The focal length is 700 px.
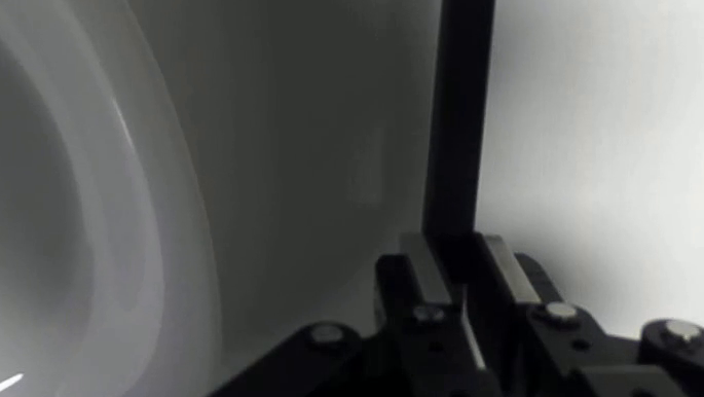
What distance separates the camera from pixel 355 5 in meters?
0.184

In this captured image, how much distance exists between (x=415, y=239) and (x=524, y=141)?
0.167 ft

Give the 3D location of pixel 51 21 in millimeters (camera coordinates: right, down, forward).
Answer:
(-81, -48, 187)

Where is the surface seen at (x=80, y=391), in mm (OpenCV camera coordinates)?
(-86, 61, 219)

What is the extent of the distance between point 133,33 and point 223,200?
0.052 metres

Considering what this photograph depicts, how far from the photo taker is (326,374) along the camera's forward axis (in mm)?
110

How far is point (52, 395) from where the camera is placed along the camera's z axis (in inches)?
8.68

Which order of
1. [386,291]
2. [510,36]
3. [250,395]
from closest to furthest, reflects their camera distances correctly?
[250,395] → [386,291] → [510,36]

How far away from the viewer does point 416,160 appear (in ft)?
0.645

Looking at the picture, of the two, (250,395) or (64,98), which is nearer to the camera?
(250,395)

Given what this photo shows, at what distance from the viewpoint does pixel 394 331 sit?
119 mm

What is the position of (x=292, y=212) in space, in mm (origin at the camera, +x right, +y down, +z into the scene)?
(-17, 4, 202)

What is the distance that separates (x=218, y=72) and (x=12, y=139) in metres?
0.064

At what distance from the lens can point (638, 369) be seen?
0.339ft

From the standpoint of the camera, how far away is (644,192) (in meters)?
0.197

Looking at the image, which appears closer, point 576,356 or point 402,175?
point 576,356

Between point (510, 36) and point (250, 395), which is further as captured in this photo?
point (510, 36)

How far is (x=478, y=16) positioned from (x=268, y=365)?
86 mm

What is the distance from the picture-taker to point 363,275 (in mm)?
208

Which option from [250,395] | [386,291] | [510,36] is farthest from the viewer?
[510,36]

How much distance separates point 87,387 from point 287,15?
13.1 cm

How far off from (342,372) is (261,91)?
9.9 centimetres

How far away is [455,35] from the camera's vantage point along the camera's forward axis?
0.152 m
